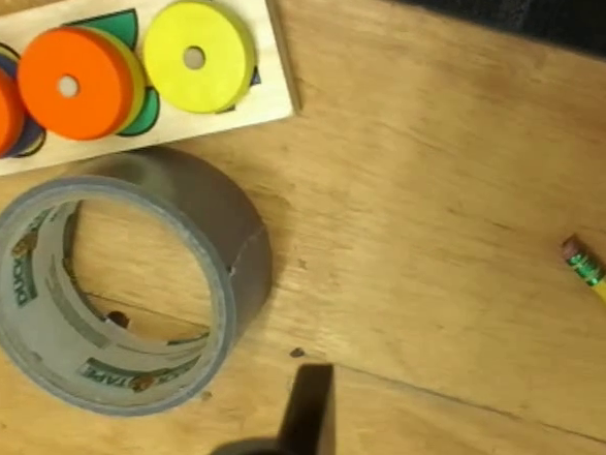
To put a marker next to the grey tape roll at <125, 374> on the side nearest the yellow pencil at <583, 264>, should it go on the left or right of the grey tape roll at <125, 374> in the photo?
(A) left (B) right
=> B
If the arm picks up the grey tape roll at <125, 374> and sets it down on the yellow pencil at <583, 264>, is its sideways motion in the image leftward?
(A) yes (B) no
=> B
